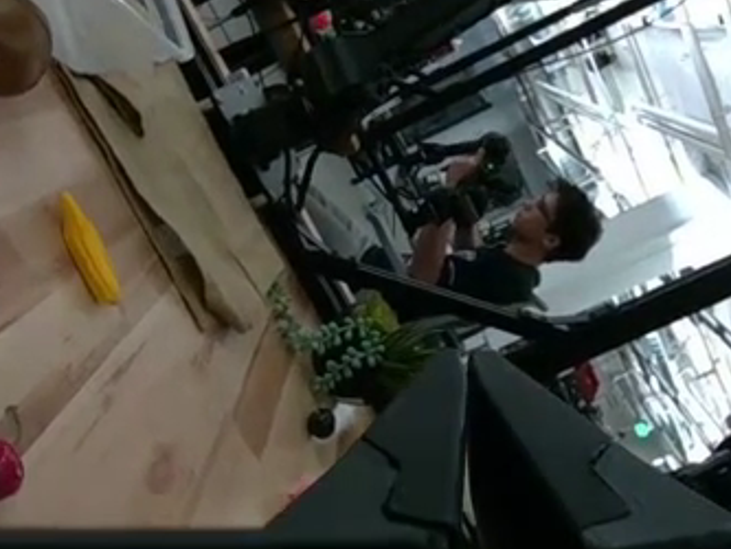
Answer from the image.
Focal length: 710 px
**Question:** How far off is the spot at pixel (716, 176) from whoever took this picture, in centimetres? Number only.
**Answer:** 428.3

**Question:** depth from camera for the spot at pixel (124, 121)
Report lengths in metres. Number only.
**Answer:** 0.529

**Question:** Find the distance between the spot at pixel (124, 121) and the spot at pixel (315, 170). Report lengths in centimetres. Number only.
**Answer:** 35.6

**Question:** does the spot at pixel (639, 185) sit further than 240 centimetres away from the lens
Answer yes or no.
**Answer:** yes

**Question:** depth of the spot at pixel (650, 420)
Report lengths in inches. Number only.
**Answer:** 169.2

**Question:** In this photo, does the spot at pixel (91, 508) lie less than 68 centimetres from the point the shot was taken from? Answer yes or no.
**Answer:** yes

